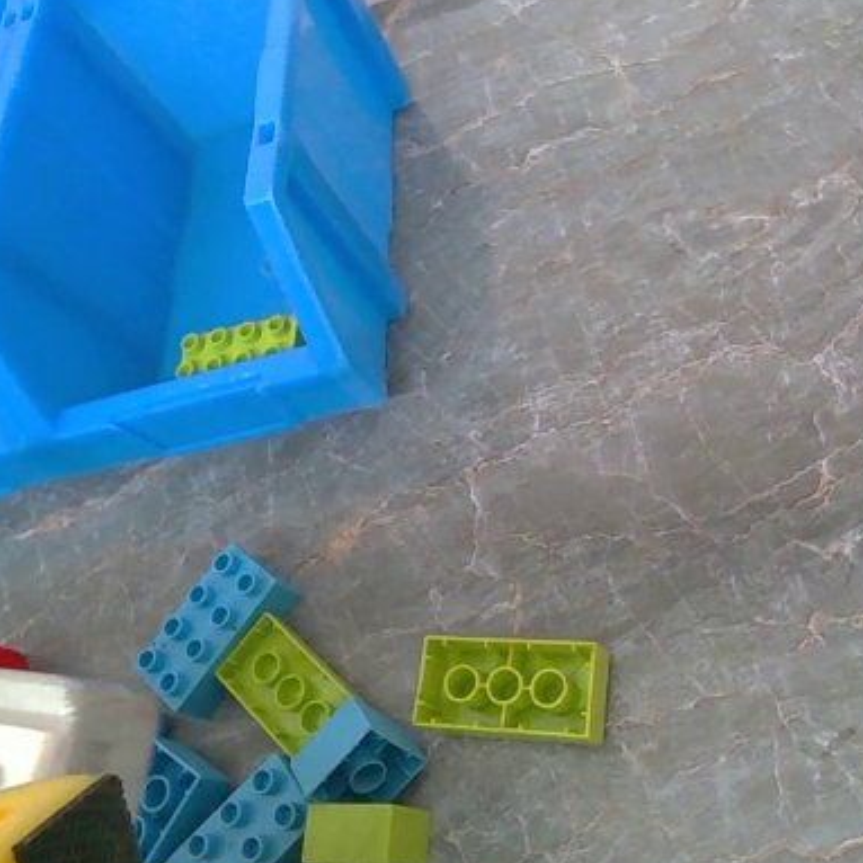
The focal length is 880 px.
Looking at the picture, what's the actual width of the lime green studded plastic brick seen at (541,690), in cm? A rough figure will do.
~3 centimetres
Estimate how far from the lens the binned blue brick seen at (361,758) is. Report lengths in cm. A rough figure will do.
~30 centimetres
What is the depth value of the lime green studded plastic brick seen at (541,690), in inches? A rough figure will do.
~12 inches
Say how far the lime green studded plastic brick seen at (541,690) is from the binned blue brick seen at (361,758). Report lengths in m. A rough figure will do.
~0.07 metres
